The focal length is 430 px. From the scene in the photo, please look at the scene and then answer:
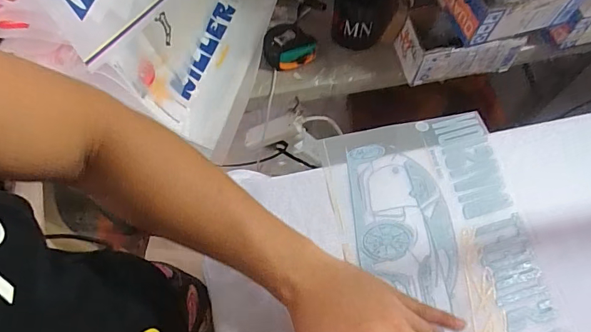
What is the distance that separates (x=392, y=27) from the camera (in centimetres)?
67.0

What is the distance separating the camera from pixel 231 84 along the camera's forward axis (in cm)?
64.7

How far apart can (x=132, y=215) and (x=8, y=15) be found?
313mm

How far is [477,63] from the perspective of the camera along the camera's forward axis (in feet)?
2.133

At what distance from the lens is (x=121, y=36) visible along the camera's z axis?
1.519 ft

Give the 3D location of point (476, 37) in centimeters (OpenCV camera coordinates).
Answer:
(24.4, -17.5, 58.7)

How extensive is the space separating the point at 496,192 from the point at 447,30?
1.002ft

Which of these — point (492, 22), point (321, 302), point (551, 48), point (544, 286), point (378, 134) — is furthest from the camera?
point (551, 48)

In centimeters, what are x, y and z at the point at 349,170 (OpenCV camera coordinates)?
(5.8, 0.4, 47.0)

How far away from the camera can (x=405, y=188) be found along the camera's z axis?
1.524 feet

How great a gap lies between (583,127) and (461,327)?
0.277 m

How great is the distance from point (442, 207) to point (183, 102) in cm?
38.4

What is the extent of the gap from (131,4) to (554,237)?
51.0 centimetres

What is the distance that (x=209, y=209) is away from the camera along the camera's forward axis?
34.5 centimetres

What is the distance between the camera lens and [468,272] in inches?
16.91

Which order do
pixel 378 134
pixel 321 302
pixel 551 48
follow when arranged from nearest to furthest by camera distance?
pixel 321 302 < pixel 378 134 < pixel 551 48

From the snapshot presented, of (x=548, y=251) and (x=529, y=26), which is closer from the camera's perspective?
(x=548, y=251)

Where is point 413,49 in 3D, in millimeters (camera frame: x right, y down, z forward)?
(179, -179, 659)

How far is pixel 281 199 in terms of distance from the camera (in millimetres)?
453

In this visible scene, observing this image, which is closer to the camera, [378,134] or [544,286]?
[544,286]

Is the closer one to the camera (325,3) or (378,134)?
(378,134)

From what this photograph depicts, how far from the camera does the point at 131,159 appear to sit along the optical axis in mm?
320

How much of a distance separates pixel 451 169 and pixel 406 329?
0.653 ft
